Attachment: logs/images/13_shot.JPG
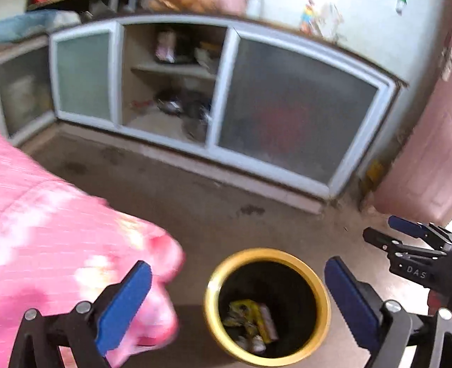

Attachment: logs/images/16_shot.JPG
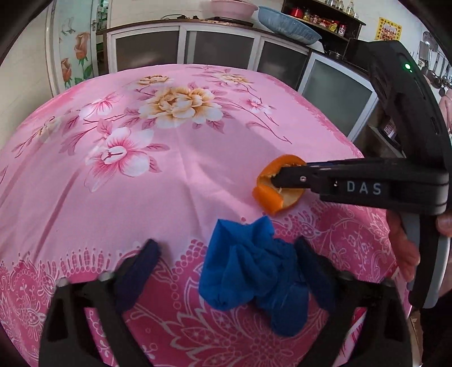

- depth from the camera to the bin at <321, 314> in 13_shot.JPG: 14.9in
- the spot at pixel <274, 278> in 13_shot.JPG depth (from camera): 20.2in
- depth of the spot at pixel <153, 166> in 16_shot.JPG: 6.2in
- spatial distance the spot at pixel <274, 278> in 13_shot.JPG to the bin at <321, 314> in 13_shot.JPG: 6.5in
